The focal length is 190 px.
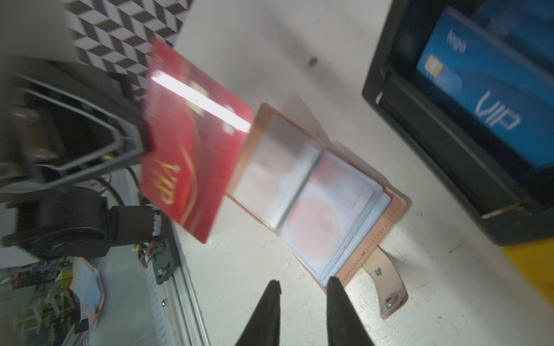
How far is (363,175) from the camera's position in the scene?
161mm

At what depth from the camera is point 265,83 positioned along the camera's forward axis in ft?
0.768

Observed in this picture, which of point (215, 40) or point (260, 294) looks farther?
point (215, 40)

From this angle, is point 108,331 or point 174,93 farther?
point 108,331

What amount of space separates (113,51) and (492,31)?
0.560 metres

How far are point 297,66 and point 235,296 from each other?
256 millimetres

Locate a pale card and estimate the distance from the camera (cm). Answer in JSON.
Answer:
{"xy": [317, 227], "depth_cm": 17.5}

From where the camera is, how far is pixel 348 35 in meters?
0.183

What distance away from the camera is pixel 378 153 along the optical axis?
158 mm

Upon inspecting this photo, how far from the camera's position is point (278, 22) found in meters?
0.233

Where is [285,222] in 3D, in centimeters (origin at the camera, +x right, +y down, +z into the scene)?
(-0.2, 4.0, 19.4)

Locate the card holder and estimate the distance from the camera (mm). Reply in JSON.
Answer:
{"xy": [397, 210], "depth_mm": 148}

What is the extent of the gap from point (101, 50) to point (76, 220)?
1.054 ft

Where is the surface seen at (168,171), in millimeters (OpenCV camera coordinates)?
(-73, -4, 118)

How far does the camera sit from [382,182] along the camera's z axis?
0.156m

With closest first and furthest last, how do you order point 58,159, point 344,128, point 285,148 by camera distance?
point 58,159 < point 344,128 < point 285,148

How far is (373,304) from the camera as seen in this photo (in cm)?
15.1

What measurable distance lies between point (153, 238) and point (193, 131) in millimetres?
303

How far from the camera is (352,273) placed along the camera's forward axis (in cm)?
15.9

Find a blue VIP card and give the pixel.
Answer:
(479,90)
